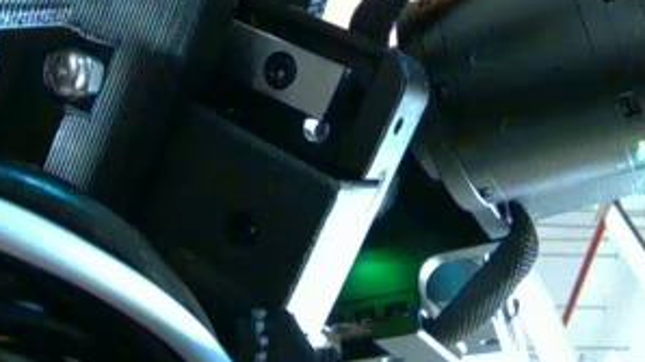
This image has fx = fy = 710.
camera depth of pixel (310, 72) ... 0.101 m
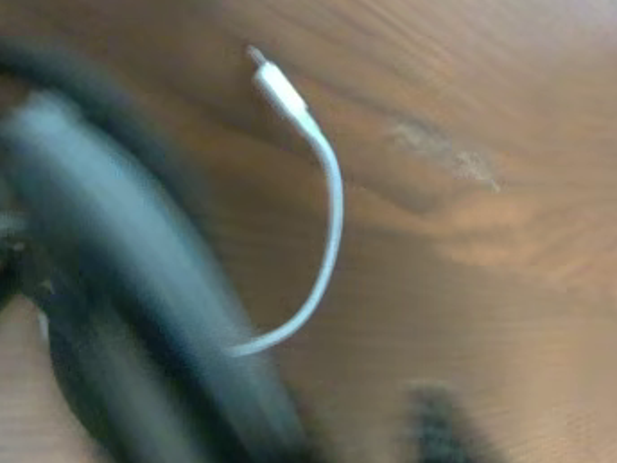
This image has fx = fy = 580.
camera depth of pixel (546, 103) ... 0.333 m
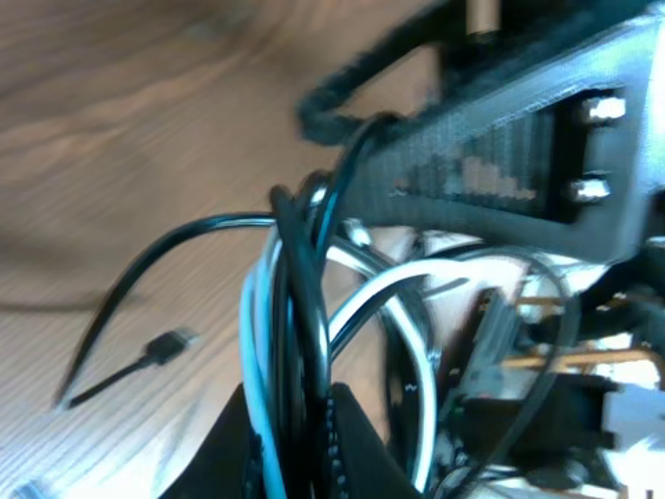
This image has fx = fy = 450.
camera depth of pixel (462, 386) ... 0.494 m
